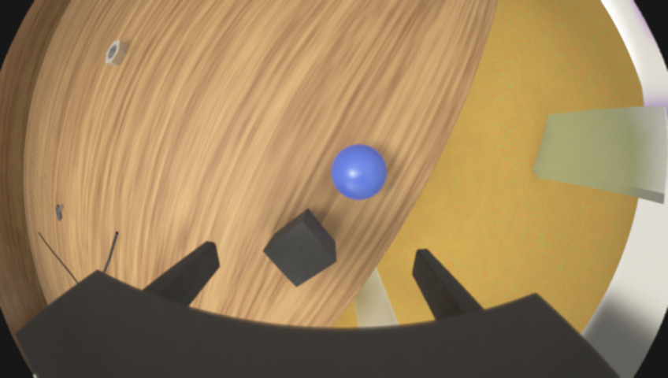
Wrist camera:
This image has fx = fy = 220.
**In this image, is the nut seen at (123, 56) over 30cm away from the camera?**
no

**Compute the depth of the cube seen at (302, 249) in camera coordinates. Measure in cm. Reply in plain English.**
In this image, the depth of the cube seen at (302, 249) is roughly 12.3cm.

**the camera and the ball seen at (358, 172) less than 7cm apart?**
no

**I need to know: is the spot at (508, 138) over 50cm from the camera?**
yes

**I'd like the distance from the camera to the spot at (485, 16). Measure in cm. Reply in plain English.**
Measured from the camera, the spot at (485, 16) is 12.8cm away.

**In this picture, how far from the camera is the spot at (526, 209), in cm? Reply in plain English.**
The depth of the spot at (526, 209) is 79.3cm.

